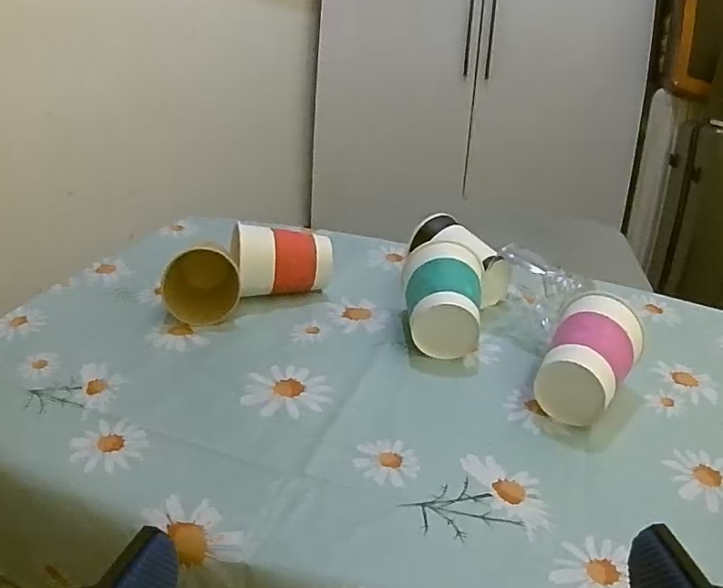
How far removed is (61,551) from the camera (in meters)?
0.295

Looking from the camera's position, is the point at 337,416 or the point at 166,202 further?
the point at 166,202

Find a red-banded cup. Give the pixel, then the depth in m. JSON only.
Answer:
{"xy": [285, 259], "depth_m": 0.511}

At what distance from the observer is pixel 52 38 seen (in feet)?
2.525

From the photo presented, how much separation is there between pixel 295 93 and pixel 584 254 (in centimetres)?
114.8

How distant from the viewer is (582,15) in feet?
4.535

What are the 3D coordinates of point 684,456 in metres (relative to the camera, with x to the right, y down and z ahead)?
(0.225, 0.107, 0.332)

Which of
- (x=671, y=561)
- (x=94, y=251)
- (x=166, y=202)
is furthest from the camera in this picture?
(x=166, y=202)

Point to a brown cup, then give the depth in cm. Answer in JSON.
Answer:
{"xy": [201, 282], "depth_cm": 48.1}

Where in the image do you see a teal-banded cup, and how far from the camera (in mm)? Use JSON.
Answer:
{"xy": [444, 305], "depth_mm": 418}

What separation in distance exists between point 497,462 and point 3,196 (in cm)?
83.2

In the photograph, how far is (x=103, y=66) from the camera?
0.907 meters

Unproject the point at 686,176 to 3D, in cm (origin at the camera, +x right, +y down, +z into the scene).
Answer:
(73.3, -29.5, 111.6)

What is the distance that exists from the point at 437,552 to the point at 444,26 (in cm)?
158.7

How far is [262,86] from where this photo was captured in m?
1.477

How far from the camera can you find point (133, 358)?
0.425 m

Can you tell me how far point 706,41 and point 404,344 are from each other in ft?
3.914

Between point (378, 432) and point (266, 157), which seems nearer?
point (378, 432)

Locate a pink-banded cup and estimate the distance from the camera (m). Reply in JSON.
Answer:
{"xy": [588, 358], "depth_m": 0.347}

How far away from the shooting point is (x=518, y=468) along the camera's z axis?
0.321 metres

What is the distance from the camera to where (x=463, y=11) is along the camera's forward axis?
4.892 ft
